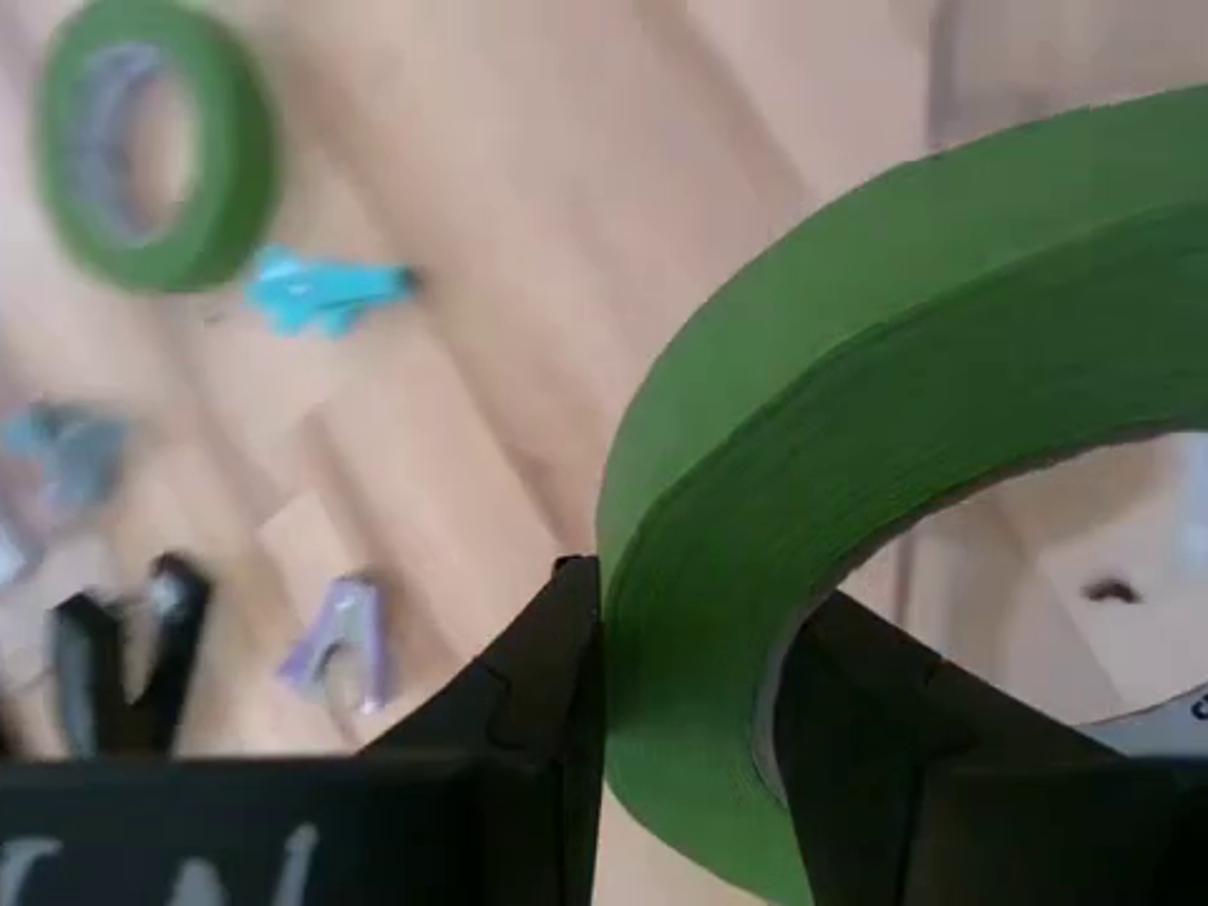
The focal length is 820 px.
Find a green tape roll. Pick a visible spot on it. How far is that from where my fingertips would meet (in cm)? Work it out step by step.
Where the fingertips would meet: at (688, 603), depth: about 11.0 cm
Green tape roll: at (129, 41), depth: about 32.0 cm
Forward = object depth - fingertip depth = 32.0 - 11.0 = 21.0 cm
Right of the fingertips: about -20.2 cm
Down from the fingertips: about -18.6 cm
Total distance = sqrt(forward^2 + right^2 + down^2) = sqrt(21.0^2 + (-20.2)^2 + (-18.6)^2) = 34.6 cm
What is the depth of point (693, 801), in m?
0.101
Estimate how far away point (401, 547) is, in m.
0.332
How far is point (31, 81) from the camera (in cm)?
40.2
